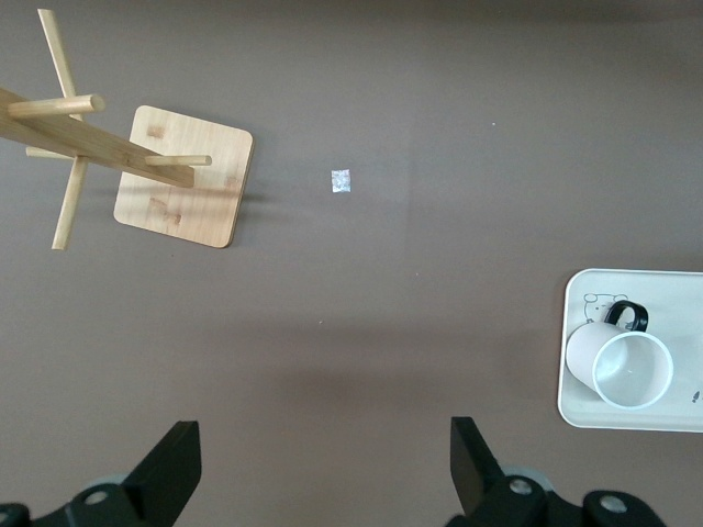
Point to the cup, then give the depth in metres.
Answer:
(620, 368), 0.571 metres

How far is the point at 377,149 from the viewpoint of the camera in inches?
22.34

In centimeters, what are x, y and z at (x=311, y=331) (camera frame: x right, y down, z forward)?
(-6.0, 8.6, 58.4)

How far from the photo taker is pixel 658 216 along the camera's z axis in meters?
0.568

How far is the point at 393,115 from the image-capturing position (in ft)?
1.851

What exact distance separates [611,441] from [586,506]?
0.607m

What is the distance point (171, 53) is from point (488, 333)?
0.568 meters

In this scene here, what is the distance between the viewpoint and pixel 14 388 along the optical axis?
23.37 inches

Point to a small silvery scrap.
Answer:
(341, 181)

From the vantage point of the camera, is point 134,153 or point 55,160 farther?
point 55,160

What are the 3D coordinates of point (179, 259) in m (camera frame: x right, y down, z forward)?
(-0.239, -0.012, 0.580)

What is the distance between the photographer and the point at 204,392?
59.0 centimetres

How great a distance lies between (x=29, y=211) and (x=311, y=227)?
389mm

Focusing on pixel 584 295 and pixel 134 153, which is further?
pixel 584 295

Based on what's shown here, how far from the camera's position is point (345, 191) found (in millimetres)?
571

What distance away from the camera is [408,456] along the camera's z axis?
0.592 metres

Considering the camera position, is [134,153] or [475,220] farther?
[475,220]

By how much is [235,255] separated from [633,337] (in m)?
0.523

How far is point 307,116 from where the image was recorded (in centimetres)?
56.6
